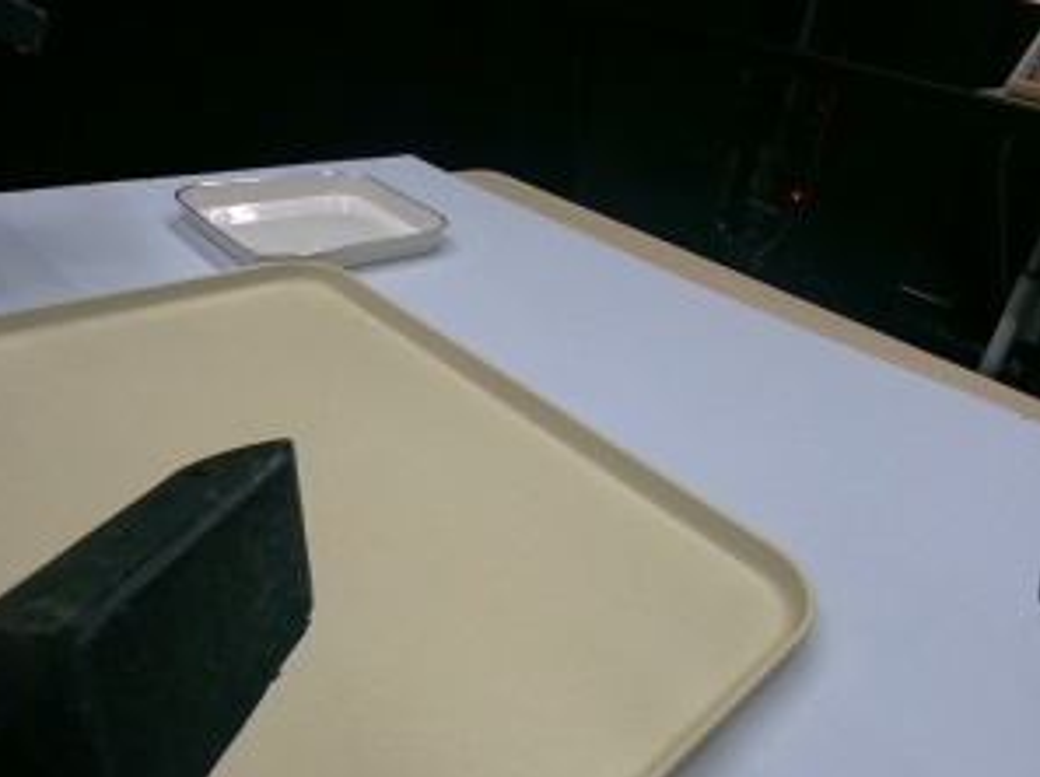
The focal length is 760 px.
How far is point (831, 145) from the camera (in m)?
1.927
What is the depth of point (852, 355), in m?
0.493
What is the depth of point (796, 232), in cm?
205.8
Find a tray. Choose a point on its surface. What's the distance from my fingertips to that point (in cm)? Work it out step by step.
Where the fingertips would meet: at (668, 463), depth ≈ 11.2 cm
Tray: at (327, 218), depth ≈ 57.9 cm
Ahead = object depth - fingertip depth = 57.9 - 11.2 = 46.7 cm
Right of the fingertips ≈ -22.3 cm
Down from the fingertips ≈ -15.9 cm
Total distance = sqrt(ahead^2 + right^2 + down^2) = sqrt(46.7^2 + (-22.3)^2 + (-15.9)^2) = 54.1 cm
